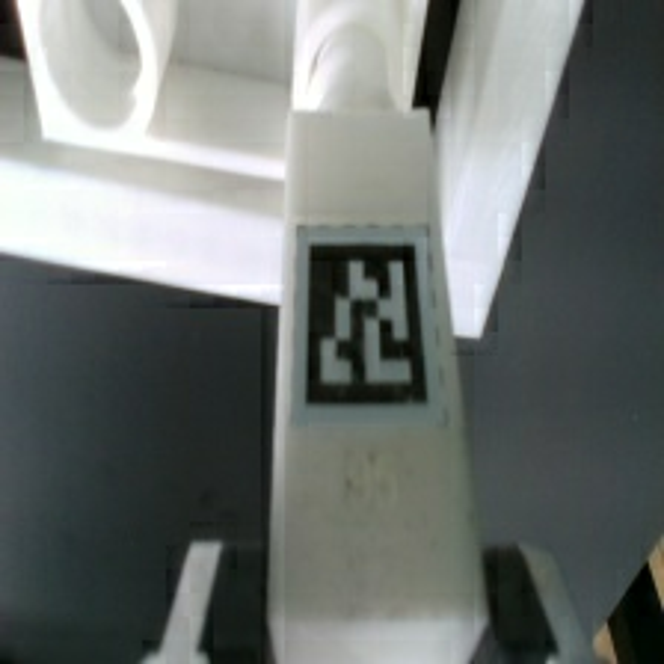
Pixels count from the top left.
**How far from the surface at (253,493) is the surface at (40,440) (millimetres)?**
My estimate is 104 mm.

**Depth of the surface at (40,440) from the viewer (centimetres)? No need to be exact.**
I'd estimate 23 cm.

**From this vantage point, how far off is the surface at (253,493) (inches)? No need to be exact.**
I'd say 10 in.

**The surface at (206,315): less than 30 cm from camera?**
yes

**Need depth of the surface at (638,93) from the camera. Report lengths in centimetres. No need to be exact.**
The camera is 16 cm from the surface at (638,93).

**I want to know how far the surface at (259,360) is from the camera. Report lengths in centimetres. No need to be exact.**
I'd estimate 21 cm.

